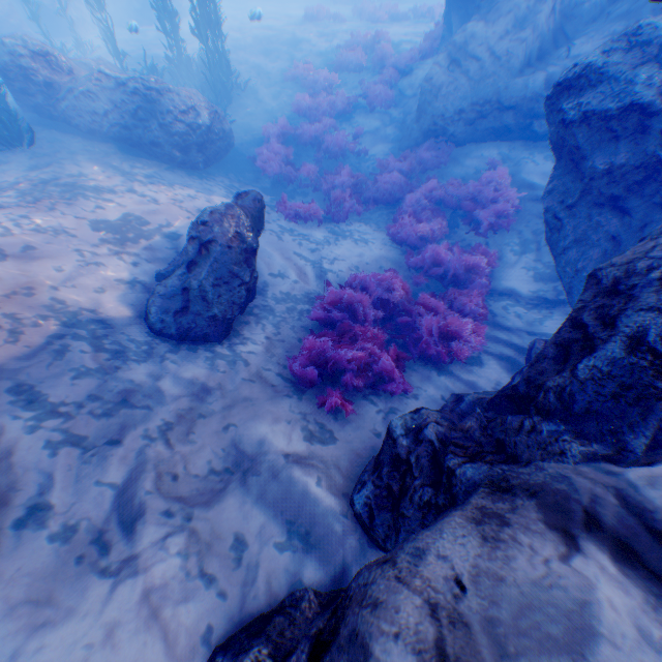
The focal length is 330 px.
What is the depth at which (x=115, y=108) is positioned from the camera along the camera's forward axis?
31.1 feet

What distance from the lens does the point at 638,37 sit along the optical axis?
5.13m

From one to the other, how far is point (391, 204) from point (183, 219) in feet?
20.0

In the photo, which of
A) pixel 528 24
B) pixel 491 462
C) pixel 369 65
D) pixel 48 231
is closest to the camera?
pixel 491 462

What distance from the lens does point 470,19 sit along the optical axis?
452 inches

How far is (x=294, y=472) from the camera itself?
138 inches

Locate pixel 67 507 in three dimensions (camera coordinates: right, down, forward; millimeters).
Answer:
(-2148, 1439, 2701)

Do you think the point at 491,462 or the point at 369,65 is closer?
the point at 491,462

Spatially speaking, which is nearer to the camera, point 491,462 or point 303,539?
point 491,462

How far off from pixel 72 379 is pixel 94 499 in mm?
1567

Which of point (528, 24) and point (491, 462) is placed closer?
point (491, 462)

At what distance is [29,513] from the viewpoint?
2596mm

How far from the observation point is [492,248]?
8.49m

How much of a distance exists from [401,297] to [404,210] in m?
3.90

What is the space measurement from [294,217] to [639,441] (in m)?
8.80

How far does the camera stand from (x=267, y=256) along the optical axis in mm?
7477

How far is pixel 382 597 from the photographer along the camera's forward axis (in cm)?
168

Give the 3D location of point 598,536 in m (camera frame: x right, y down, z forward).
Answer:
(1.36, 1.04, 1.68)

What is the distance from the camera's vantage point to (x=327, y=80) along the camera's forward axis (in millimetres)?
15008

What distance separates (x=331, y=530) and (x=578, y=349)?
2782 mm

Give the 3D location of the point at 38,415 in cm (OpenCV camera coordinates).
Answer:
(-288, 83, 326)

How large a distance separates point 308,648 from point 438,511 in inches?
50.4

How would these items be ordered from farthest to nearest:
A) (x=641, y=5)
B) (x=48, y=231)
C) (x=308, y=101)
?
1. (x=308, y=101)
2. (x=641, y=5)
3. (x=48, y=231)
